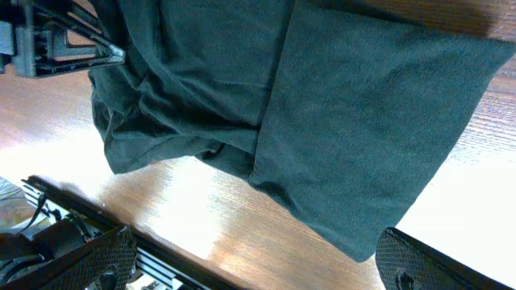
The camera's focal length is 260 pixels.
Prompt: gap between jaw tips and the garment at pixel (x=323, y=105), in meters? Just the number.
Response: 0.149

